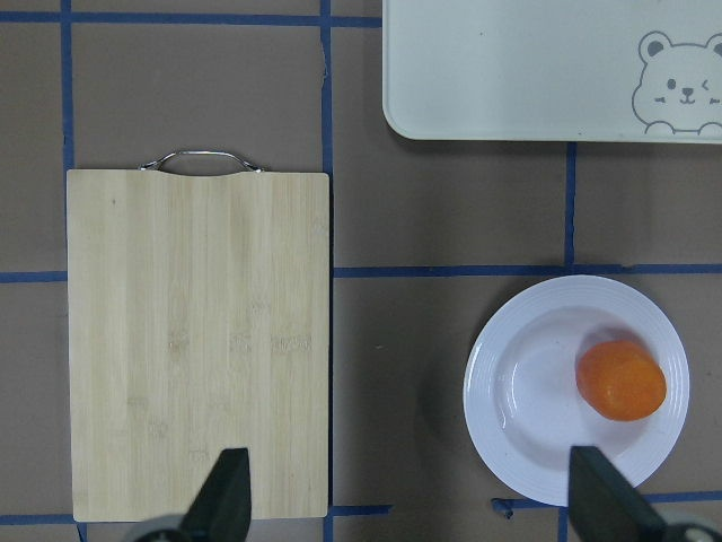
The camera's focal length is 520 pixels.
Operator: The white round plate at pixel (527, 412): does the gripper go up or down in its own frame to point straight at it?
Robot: down
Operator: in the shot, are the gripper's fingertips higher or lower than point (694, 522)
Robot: higher
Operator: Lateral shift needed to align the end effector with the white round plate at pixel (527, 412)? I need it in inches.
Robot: right: 5.9 in
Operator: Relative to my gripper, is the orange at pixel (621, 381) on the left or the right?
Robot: right
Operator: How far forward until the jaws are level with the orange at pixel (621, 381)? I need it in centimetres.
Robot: 29.6 cm
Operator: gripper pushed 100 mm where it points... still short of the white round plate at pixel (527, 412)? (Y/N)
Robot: Y
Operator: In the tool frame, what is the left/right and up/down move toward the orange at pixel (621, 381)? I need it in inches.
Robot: right: 8.5 in, down: 2.8 in
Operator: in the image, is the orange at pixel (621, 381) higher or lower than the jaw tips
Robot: higher
